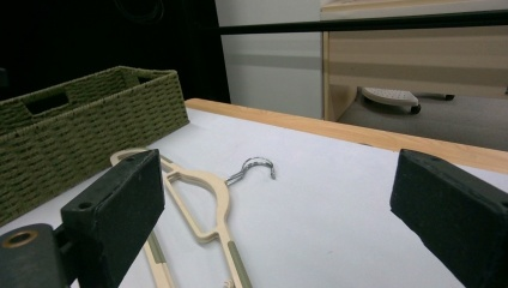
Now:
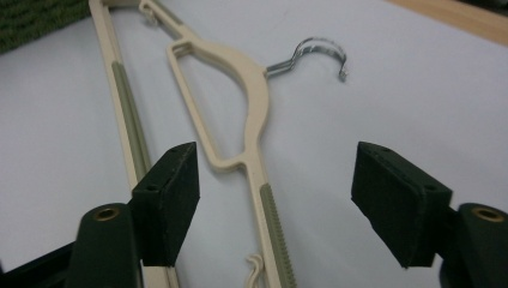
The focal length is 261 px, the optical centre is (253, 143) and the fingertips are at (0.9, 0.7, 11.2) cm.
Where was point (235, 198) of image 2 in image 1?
[215, 256]
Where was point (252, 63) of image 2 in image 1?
[217, 177]
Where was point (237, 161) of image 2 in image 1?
[213, 232]
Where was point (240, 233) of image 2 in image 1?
[218, 273]
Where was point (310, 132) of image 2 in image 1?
[257, 210]
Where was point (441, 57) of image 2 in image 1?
[329, 155]
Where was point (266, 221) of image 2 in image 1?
[233, 261]
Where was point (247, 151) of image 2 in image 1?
[218, 225]
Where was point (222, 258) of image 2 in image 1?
out of view
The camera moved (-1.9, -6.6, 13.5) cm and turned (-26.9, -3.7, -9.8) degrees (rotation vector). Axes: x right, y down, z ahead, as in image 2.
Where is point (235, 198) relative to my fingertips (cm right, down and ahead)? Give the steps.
Same point in image 1: (215, 256)
Lens distortion: small
With the camera's turn undone = (215, 256) rotated by (26.9, 3.7, 9.8) degrees = (227, 121)
Shift in y = 121 - 198 = -77 px
Pixels from centre = 121 - 143 = -22 px
Depth = (focal length * move down - pixels from centre * move ahead) / shift = (261 * (-6.6) - (-22) * 13.5) / (-77) = (-1722.6 - (-297)) / (-77) = -1425.6 / (-77) = 18.5 cm
Right of the camera = (x - centre x) * depth / focal length = (235 - 253) * 18.5 / 261 = -1.3 cm
Down from the camera = (y - centre y) * depth / focal length = (198 - 143) * 18.5 / 261 = 3.9 cm
Offset = (right, down, depth) - fingertips = (-1.3, 3.9, 18.5) - (0.9, 0.7, 11.2) = (-2.2, 3.2, 7.3) cm
Between the fingers? no
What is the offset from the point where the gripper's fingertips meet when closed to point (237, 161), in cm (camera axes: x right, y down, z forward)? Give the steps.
Same point in image 1: (213, 232)
Lens distortion: small
With the camera's turn undone = (213, 232) rotated by (26.9, 3.7, 9.8) degrees = (228, 100)
Shift in y = 100 - 161 = -61 px
Pixels from centre = 100 - 143 = -43 px
Depth = (focal length * move down - pixels from centre * move ahead) / shift = (261 * (-6.6) - (-43) * 13.5) / (-61) = (-1722.6 - (-580.5)) / (-61) = -1142.1 / (-61) = 18.7 cm
Right of the camera = (x - centre x) * depth / focal length = (237 - 253) * 18.7 / 261 = -1.1 cm
Down from the camera = (y - centre y) * depth / focal length = (161 - 143) * 18.7 / 261 = 1.3 cm
Offset = (right, down, depth) - fingertips = (-1.1, 1.3, 18.7) - (0.9, 0.7, 11.2) = (-2.0, 0.6, 7.5) cm
Between the fingers? no
